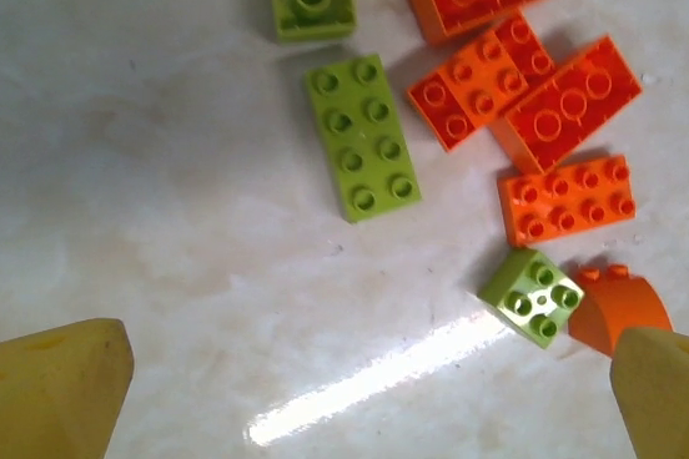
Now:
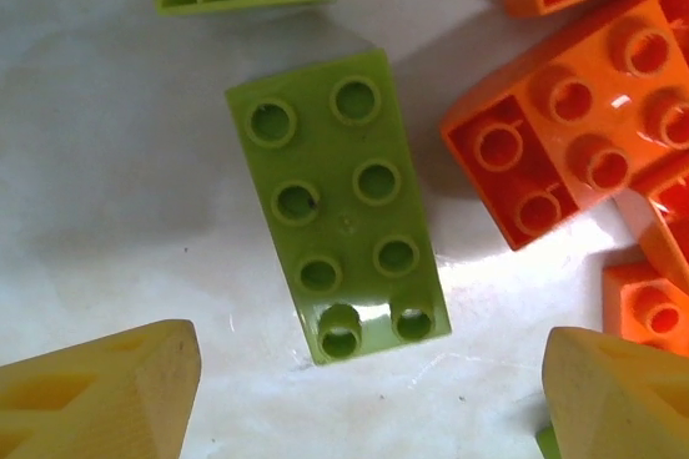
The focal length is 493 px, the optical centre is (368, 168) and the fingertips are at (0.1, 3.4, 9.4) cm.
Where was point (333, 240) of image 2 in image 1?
[360, 142]
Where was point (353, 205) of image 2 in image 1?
[369, 123]
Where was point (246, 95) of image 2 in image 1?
[316, 71]
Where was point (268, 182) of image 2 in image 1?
[327, 112]
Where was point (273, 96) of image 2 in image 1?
[330, 70]
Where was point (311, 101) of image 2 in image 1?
[347, 73]
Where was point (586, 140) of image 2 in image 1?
[473, 92]
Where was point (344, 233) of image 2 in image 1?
[365, 138]
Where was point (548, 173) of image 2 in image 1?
[458, 109]
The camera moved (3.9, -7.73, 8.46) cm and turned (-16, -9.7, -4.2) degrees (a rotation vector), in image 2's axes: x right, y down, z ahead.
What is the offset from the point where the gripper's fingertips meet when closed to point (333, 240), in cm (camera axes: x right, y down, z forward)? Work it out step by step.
Same point in image 1: (360, 142)
Lens distortion: small
Corrected for the turn = (360, 142) rotated by (16, 9.7, 4.2) degrees = (454, -1)
Shift in y = -1 - 240 = -241 px
Pixels from centre = -1 - 168 = -169 px
Depth = (focal length × move down - pixels from centre × move ahead) / shift = (493 × (-7.73) - (-169) × 8.46) / (-241) = (-3810.89 - (-1429.74)) / (-241) = -2381.15 / (-241) = 9.9 cm
Right of the camera = (x - centre x) × depth / focal length = (333 - 368) × 9.9 / 493 = -0.7 cm
Down from the camera = (y - centre y) × depth / focal length = (240 - 168) × 9.9 / 493 = 1.4 cm
From the fingertips = (right, down, depth) - fingertips = (-0.7, 1.4, 9.9) - (0.1, 3.4, 9.4) = (-0.8, -2.0, 0.5) cm
If I closed now, would that point be between the fingertips? maybe
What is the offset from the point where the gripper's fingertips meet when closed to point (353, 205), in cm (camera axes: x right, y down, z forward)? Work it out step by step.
Same point in image 1: (369, 123)
Lens distortion: small
Corrected for the turn = (369, 123) rotated by (16, 9.7, 4.2) degrees = (466, -22)
Shift in y = -22 - 205 = -227 px
Pixels from centre = -22 - 168 = -190 px
Depth = (focal length × move down - pixels from centre × move ahead) / shift = (493 × (-7.73) - (-190) × 8.46) / (-227) = (-3810.89 - (-1607.4)) / (-227) = -2203.49 / (-227) = 9.7 cm
Right of the camera = (x - centre x) × depth / focal length = (353 - 368) × 9.7 / 493 = -0.3 cm
Down from the camera = (y - centre y) × depth / focal length = (205 - 168) × 9.7 / 493 = 0.7 cm
From the fingertips = (right, down, depth) - fingertips = (-0.3, 0.7, 9.7) - (0.1, 3.4, 9.4) = (-0.4, -2.7, 0.3) cm
If I closed now, would that point be between the fingertips? no
